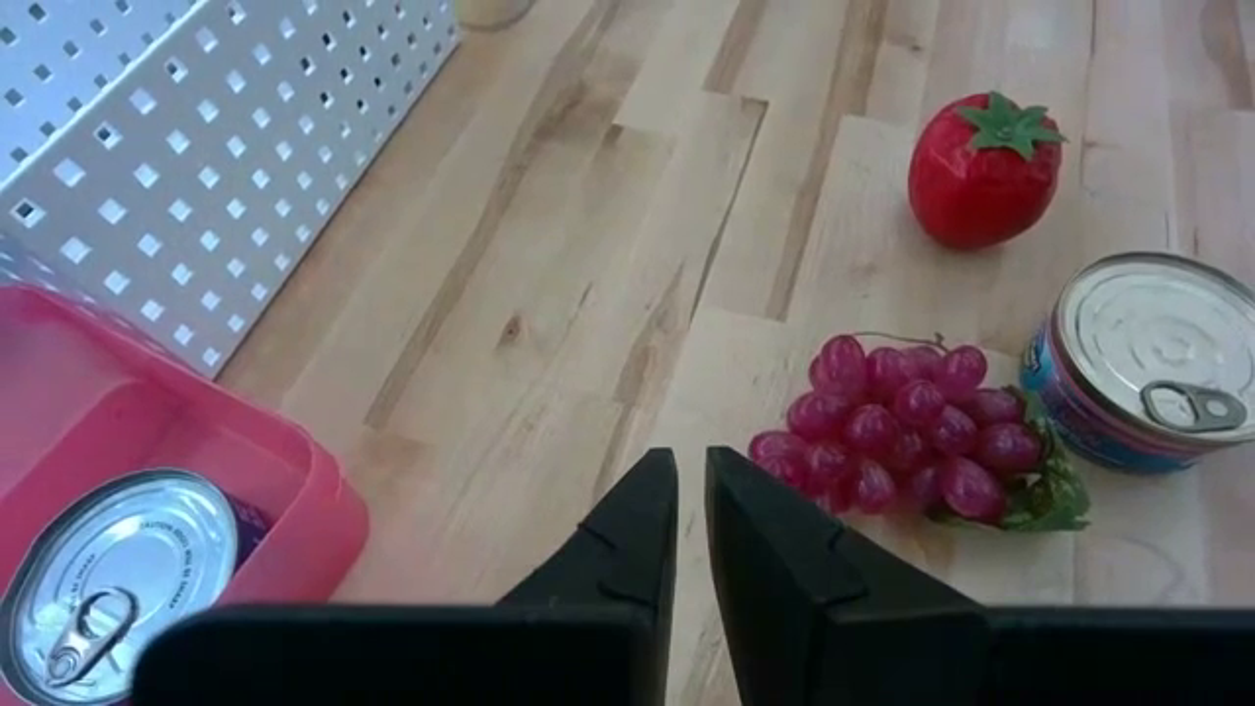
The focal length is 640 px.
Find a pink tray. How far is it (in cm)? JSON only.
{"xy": [110, 412], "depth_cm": 30.6}
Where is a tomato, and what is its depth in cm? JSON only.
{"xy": [987, 157], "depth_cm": 27.7}
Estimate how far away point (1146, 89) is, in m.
0.373
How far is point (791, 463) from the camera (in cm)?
22.9
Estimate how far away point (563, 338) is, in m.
0.312
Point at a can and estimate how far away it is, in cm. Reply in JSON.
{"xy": [1140, 361], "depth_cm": 24.3}
